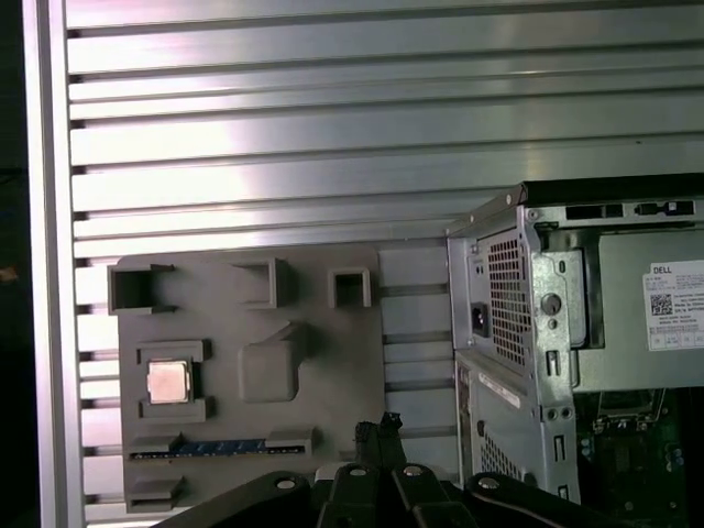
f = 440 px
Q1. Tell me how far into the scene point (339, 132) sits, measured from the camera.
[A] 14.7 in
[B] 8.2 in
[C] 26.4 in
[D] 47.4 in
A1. A

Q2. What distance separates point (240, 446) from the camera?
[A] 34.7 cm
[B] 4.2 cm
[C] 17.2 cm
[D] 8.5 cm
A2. A

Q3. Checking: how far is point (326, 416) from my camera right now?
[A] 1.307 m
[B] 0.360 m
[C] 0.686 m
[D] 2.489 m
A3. B

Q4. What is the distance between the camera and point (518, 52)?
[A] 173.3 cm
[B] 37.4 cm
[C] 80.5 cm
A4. B

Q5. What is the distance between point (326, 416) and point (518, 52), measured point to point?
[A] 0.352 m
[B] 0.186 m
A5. A

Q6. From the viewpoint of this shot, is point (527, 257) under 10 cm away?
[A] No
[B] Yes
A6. A

